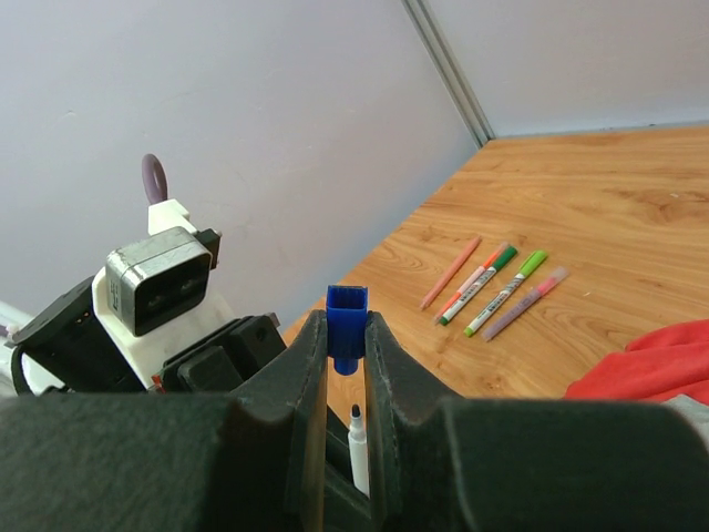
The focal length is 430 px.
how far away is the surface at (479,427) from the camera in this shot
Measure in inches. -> It's 1.3 inches away.
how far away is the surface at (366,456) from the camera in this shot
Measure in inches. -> It's 6.9 inches away.
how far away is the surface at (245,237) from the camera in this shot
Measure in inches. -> It's 30.2 inches away.
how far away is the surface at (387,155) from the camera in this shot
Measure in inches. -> It's 33.3 inches away.
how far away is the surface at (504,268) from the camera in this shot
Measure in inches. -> It's 21.7 inches away.
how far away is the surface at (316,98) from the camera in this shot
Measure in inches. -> It's 30.3 inches away.
